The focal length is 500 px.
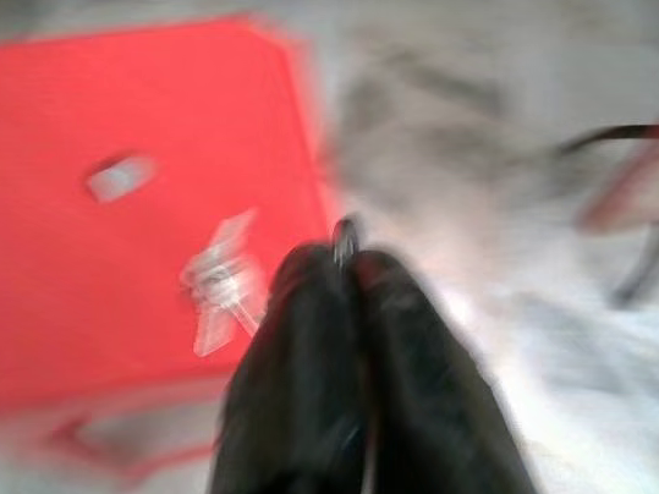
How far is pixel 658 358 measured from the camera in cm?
75.9

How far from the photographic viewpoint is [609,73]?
92.1cm

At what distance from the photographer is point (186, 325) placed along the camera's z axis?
0.899 feet

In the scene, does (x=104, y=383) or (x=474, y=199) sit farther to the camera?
(x=474, y=199)

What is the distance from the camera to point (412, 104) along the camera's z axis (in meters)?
0.893

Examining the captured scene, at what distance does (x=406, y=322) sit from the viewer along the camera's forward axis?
6.4cm

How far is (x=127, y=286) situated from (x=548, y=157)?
2.563 feet

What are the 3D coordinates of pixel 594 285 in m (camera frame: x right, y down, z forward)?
(0.425, 0.061, 0.790)

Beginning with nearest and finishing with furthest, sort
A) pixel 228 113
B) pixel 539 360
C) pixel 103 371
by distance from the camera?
pixel 103 371 < pixel 228 113 < pixel 539 360

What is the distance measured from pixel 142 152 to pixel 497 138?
2.293 ft

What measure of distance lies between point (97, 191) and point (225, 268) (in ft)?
0.335

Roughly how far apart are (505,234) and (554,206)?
0.340 feet

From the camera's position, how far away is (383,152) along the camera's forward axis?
0.853m

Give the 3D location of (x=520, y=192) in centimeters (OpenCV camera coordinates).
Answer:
(32.2, -9.3, 83.4)

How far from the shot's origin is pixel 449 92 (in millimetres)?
905

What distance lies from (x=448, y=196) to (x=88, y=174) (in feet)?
2.040

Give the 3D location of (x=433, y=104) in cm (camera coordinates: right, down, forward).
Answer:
(18.8, -25.9, 89.4)

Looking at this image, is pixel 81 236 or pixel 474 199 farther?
pixel 474 199

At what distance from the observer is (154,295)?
28.2 cm

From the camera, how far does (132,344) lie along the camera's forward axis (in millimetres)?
270

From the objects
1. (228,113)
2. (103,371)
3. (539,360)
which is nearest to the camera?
(103,371)

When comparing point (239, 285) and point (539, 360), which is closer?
point (239, 285)

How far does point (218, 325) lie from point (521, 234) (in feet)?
2.161
